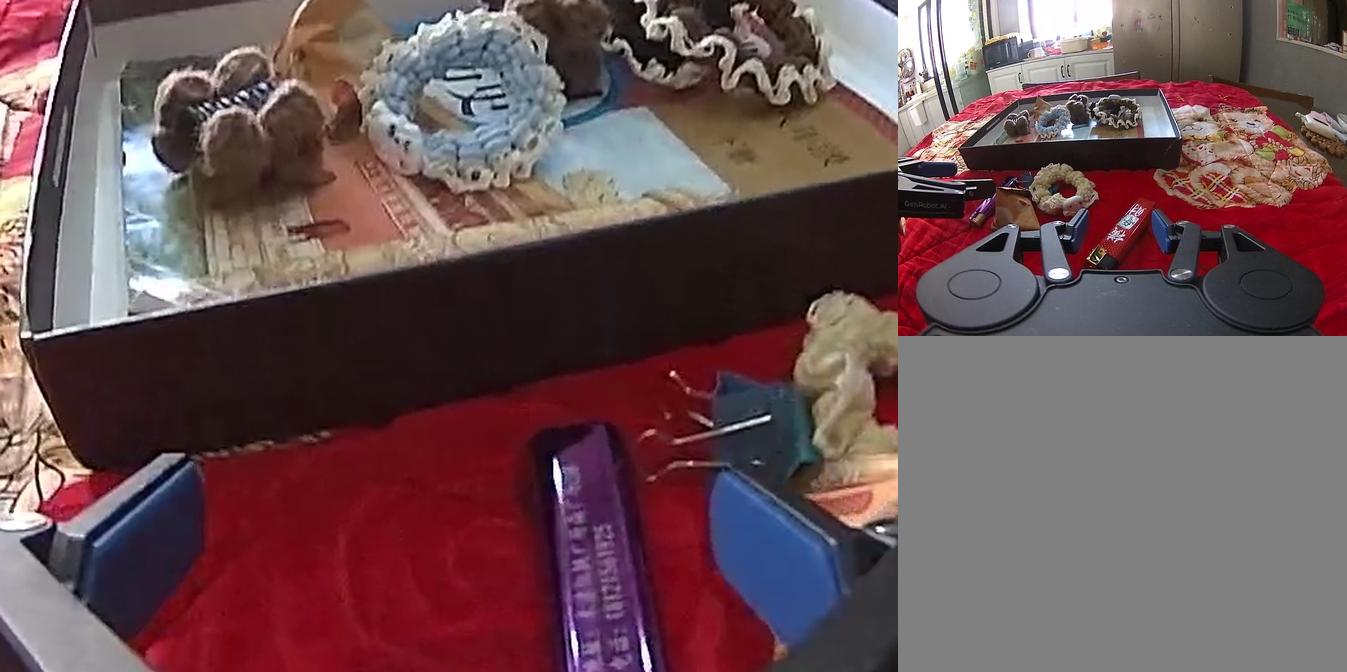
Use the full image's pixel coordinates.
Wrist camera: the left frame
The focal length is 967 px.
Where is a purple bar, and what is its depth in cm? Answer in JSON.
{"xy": [599, 557], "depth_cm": 17.8}
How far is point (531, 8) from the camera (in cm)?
31.1
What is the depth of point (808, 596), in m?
0.10
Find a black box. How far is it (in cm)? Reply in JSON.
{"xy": [502, 324], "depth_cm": 21.4}
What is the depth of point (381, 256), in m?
0.26
